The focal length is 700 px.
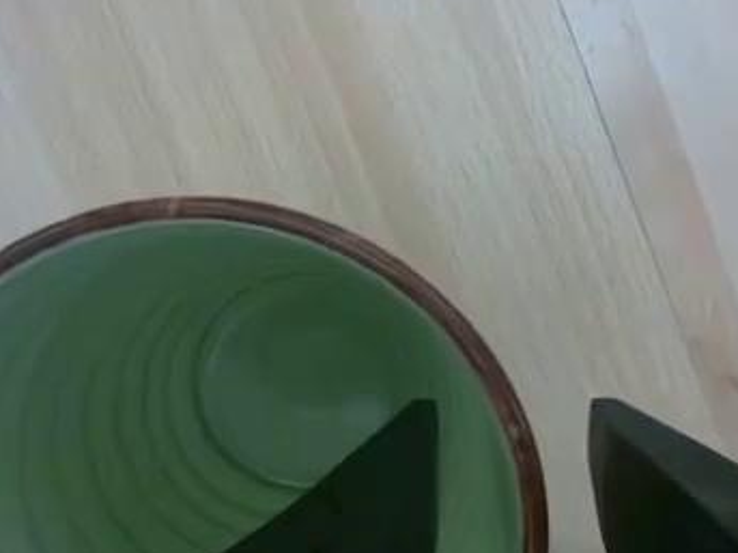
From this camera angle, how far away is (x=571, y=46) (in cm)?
22.6

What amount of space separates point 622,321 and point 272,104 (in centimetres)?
13.6

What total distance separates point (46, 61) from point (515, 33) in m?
0.144

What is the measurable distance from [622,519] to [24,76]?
0.702 feet

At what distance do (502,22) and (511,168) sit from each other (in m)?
0.046

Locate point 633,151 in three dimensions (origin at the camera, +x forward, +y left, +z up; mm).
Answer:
(229, -89, 42)

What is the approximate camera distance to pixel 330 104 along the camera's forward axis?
8.85 inches

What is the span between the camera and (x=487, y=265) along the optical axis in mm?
227

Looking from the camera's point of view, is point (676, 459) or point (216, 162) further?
point (216, 162)

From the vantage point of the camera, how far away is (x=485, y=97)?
221 mm

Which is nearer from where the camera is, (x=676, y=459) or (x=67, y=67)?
(x=676, y=459)

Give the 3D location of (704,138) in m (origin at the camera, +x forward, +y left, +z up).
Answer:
(0.228, -0.114, 0.047)

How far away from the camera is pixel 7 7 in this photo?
22.2 centimetres

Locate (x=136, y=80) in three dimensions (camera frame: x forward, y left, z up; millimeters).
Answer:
(227, 71, 60)

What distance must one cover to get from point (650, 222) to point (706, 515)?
0.599 ft

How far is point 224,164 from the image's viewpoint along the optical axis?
0.756ft

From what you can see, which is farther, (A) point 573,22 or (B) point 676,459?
(A) point 573,22

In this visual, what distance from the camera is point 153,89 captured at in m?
0.228

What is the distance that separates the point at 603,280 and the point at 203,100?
142mm

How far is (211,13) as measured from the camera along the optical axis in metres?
0.225

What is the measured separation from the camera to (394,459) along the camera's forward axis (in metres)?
0.085
